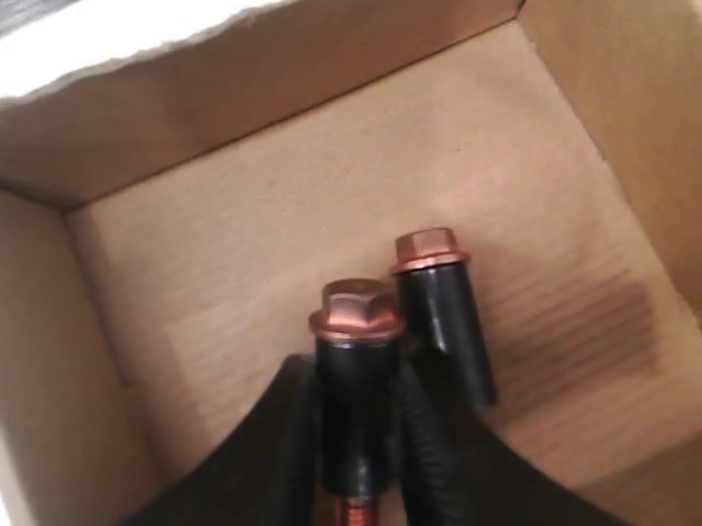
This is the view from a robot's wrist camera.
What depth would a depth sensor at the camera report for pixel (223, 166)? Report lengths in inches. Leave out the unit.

5.8

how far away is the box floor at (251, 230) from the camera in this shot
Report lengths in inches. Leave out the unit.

5.8

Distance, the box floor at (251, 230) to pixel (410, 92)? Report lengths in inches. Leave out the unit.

2.4

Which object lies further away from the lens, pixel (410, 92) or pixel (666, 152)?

pixel (410, 92)

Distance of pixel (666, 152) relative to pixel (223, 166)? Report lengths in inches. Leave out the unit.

4.4

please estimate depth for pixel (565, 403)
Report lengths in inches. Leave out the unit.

5.6

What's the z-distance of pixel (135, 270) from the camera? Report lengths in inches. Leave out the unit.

5.6

